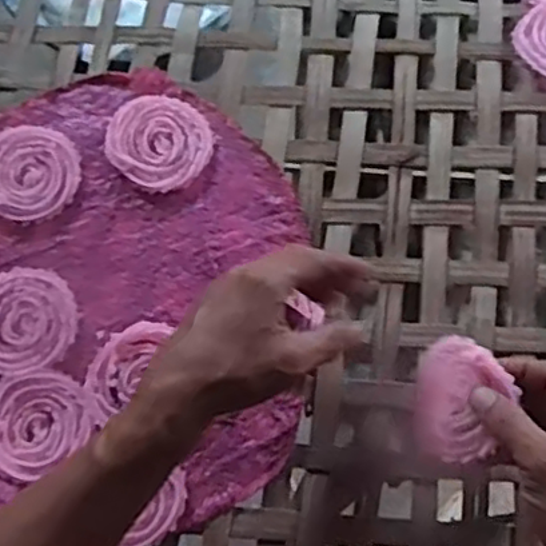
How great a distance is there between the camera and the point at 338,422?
0.540 m

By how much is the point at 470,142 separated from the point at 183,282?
236mm

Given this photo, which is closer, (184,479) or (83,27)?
(184,479)

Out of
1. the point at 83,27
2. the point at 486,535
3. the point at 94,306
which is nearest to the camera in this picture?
the point at 486,535

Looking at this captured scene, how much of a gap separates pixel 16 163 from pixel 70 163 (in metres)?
0.038

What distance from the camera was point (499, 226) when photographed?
560 mm

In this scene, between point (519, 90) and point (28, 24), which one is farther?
point (28, 24)

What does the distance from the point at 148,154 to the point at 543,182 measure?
11.49 inches

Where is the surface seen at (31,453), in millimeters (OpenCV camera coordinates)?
(-157, 118, 545)

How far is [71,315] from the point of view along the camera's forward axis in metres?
0.574

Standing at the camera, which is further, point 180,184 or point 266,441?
point 180,184

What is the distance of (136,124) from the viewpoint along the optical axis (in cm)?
60.4

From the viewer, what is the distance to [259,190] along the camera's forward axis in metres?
0.588

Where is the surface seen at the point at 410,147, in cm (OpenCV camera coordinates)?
(10.4, -9.4, 58.8)

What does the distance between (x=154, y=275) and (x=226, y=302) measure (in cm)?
14.2

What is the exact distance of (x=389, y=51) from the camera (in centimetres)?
61.3

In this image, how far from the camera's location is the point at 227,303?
448 millimetres

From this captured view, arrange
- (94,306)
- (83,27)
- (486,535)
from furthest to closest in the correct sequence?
(83,27), (94,306), (486,535)

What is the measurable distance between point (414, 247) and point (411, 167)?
62mm

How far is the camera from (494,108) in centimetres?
58.8

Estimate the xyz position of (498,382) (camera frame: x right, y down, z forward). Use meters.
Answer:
(0.136, 0.066, 0.468)

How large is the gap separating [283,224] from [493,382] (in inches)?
7.55

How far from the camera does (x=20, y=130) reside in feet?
2.013
